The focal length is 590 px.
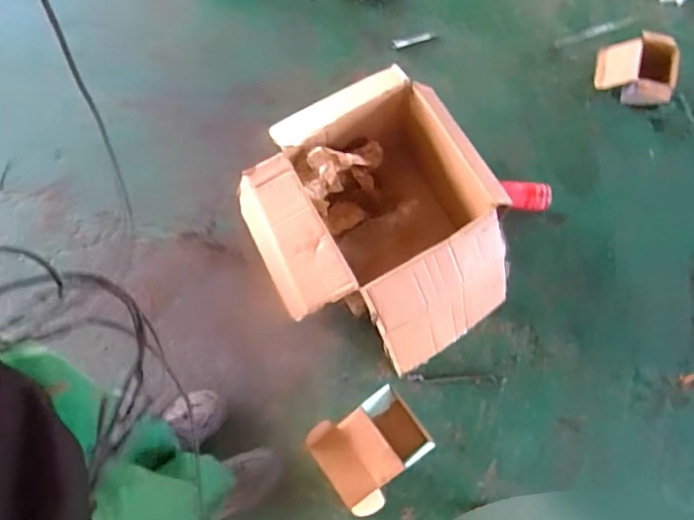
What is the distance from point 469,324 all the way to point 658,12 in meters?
1.043

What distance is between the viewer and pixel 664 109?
4.899 ft

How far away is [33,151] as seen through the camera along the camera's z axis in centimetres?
150.9

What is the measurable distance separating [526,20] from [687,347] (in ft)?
3.134

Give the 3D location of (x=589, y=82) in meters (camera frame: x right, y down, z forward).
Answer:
(0.641, -0.471, 1.559)

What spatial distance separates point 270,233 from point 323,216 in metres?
0.115

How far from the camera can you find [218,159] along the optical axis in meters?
1.474

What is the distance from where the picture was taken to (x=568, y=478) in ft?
4.051

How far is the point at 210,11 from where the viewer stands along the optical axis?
5.302ft

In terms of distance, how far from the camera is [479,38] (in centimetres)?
162.0

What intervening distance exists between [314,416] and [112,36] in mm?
1158

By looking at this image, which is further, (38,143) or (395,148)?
(38,143)

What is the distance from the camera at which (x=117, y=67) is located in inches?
62.34

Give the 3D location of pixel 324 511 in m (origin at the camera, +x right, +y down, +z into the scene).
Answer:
(-0.047, 0.522, 1.220)

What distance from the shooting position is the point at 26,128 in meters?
1.562

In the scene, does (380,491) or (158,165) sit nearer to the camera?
(380,491)

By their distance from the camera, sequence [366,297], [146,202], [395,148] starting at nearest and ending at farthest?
[366,297] < [395,148] < [146,202]

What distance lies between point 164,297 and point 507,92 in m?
1.032

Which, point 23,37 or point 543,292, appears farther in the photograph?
point 23,37

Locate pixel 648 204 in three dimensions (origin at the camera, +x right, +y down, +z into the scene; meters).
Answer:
(0.740, -0.135, 1.445)

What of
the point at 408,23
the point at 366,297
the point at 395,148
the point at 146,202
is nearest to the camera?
the point at 366,297

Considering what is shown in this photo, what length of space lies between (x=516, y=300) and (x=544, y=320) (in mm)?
80

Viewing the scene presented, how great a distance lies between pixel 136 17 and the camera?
1.641 meters
